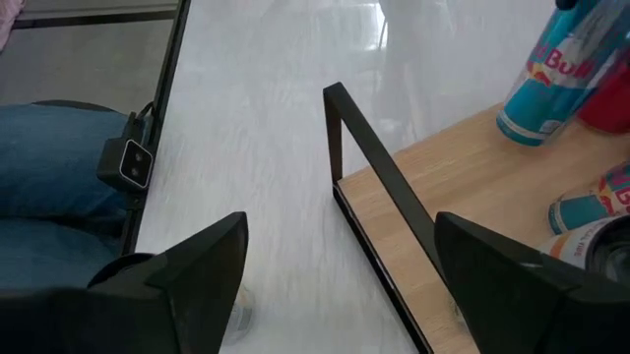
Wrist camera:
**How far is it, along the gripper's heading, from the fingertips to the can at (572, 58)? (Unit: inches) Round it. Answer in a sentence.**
Depth-wise, along the approach, the can at (572, 58) lies in front of the fingers by 5 inches.

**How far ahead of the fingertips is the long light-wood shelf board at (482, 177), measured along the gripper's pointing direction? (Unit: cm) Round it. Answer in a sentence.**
Ignoring sideways offset, the long light-wood shelf board at (482, 177) is ahead of the fingertips along the gripper's axis by 17 centimeters.

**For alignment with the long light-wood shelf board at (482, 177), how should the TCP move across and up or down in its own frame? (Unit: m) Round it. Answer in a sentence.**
In the gripper's own frame, pointing the fingers straight at the long light-wood shelf board at (482, 177) calls for a shift of 0.14 meters right and 0.05 meters down.

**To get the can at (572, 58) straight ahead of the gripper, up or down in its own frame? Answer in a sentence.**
In the tool frame, the vertical direction toward the can at (572, 58) is up.

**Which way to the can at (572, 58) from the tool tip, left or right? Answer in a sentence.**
With the gripper as reference, the can at (572, 58) sits to the right.

